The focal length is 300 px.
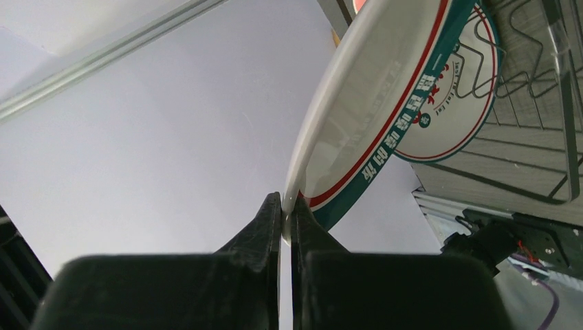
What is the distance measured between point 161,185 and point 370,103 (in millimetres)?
730

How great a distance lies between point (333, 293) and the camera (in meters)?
0.031

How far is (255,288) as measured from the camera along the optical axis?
1.81 inches

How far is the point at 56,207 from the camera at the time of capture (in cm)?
73.0

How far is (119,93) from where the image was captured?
740 mm

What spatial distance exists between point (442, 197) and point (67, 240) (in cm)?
93.3

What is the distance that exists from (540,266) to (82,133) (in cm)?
101.8

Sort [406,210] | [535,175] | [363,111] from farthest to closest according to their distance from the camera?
[406,210] > [535,175] > [363,111]

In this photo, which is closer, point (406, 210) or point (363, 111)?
point (363, 111)

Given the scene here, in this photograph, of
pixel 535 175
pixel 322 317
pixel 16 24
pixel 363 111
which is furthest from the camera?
pixel 16 24

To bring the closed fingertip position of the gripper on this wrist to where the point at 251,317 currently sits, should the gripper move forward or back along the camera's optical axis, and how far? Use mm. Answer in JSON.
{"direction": "back", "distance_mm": 106}

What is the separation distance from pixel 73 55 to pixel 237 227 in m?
0.588

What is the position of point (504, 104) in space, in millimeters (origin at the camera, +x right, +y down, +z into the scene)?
(291, -85, 405)

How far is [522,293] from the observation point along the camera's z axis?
0.625m

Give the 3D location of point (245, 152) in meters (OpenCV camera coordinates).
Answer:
(-0.128, -0.036, 0.791)

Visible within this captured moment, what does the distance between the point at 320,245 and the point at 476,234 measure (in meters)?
0.589

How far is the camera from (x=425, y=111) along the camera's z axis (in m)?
0.416

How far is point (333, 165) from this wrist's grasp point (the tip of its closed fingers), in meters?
0.029

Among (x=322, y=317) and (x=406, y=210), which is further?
(x=406, y=210)

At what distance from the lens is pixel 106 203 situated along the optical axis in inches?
29.38

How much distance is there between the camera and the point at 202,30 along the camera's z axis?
0.762m

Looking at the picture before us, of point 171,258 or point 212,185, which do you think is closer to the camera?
point 171,258

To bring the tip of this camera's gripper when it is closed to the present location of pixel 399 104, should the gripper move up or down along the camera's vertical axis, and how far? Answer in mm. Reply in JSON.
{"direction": "up", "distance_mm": 49}

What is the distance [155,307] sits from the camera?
0.030 metres

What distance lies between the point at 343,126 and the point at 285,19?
0.752 meters

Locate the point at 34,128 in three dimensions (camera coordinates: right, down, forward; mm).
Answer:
(-629, -90, 716)

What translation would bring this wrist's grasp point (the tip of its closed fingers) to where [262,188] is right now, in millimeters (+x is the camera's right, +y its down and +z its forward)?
(-80, 42, 651)
